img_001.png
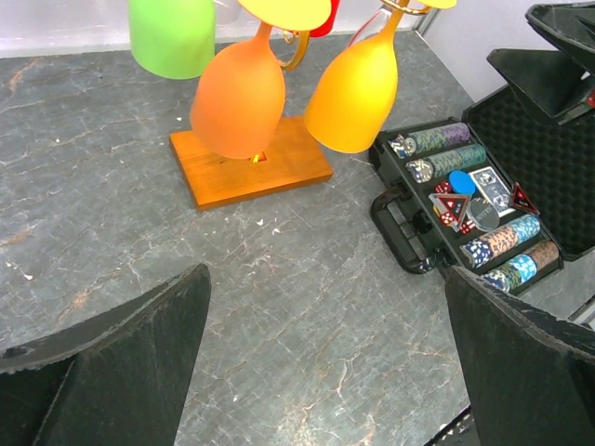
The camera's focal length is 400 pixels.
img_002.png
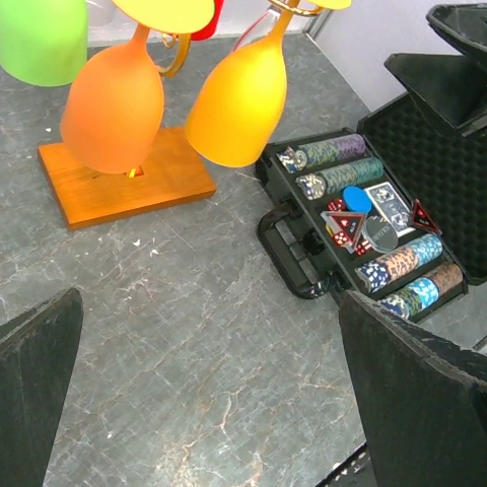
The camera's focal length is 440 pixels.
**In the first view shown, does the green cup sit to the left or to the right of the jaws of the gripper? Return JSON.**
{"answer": "left"}

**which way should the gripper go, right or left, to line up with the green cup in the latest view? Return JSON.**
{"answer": "left"}

